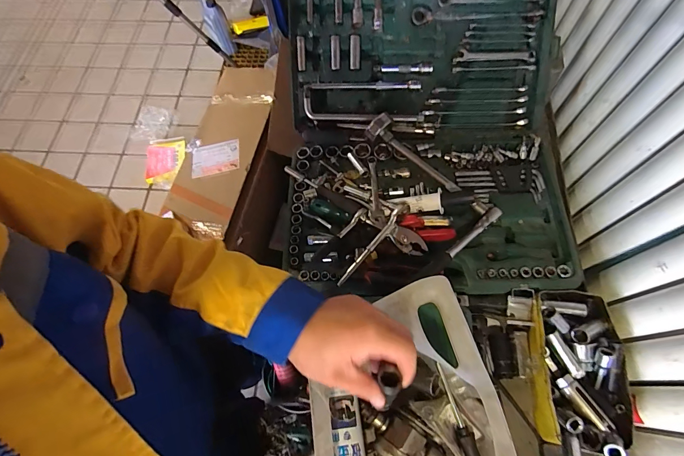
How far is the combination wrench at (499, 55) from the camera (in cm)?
71.9
